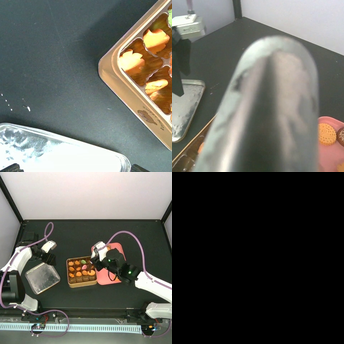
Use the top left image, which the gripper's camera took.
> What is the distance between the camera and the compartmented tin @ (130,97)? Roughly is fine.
Approximately 19 cm.
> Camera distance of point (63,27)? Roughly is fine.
Approximately 20 cm.
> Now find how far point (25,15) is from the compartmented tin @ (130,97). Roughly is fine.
Approximately 16 cm.
